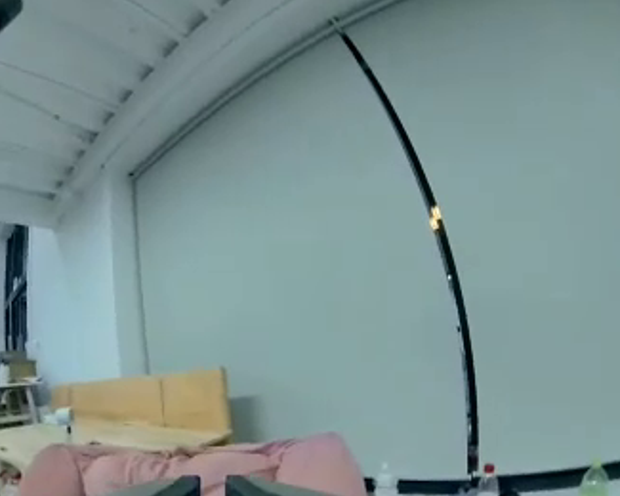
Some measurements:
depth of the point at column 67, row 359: 1.67 meters
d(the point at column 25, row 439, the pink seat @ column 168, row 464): 1.14 meters
